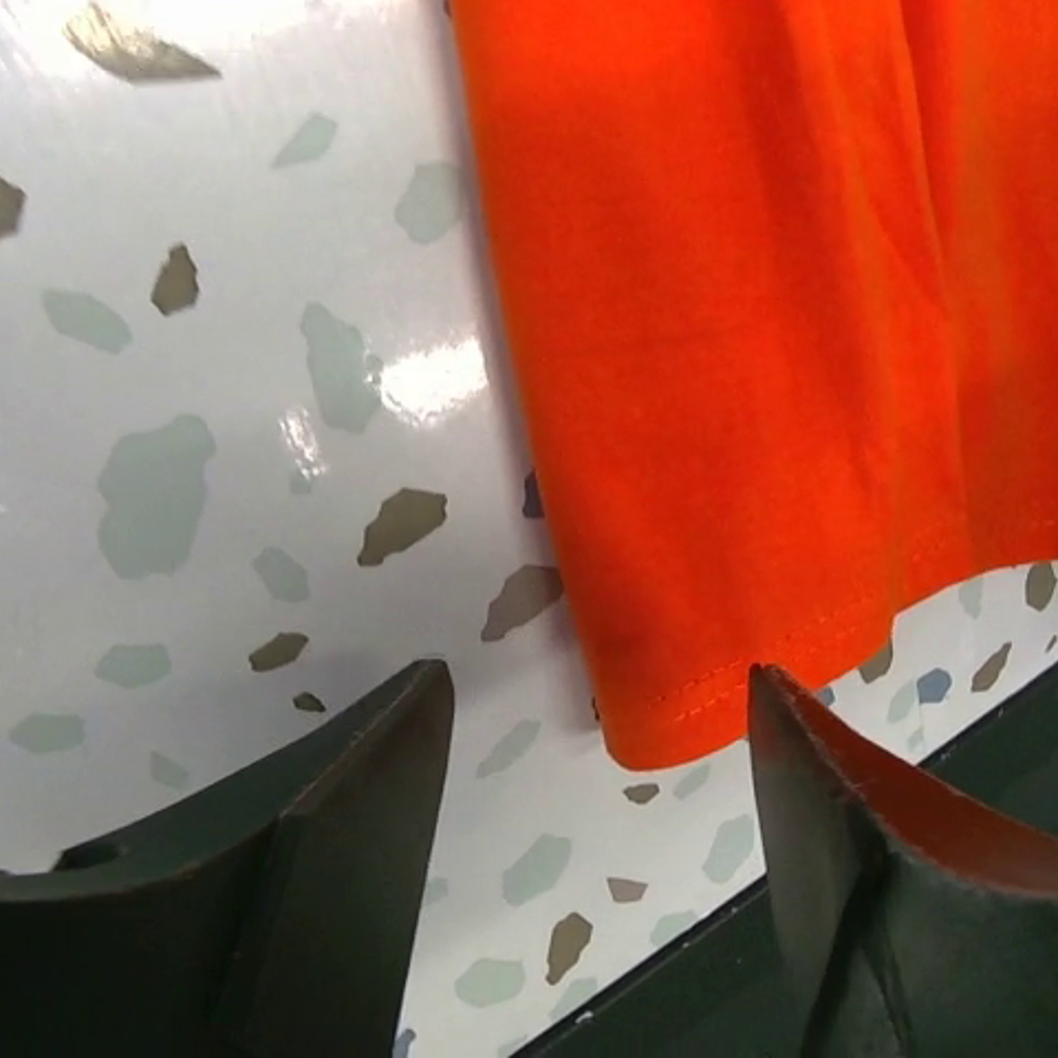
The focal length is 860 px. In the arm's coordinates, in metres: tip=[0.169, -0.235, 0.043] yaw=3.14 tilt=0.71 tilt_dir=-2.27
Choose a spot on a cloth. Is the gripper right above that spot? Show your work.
Cloth: pixel (799, 230)
Spot straight below the gripper: (521, 608)
Offset right in the image ≈ 0.056 m
Offset up in the image ≈ 0.074 m
Image right, in the arm's axes = (cos(yaw), sin(yaw)) = (cos(3.14), sin(3.14)) = (-1.000, 0.002)
Image up, in the arm's axes = (-sin(yaw), cos(yaw)) = (-0.002, -1.000)
Move = offset right · image right + offset up · image up = 0.056 · (-1.000, 0.002) + 0.074 · (-0.002, -1.000) = (-0.056, -0.074) m
New position = tip + move = (0.169, -0.235) + (-0.056, -0.074) = (0.113, -0.309) m
Distance to move = √((-0.056)² + (-0.074)²) = 0.093 m
Lined up (within 0.02 m)? 0.093 ≥ 0.02, so no
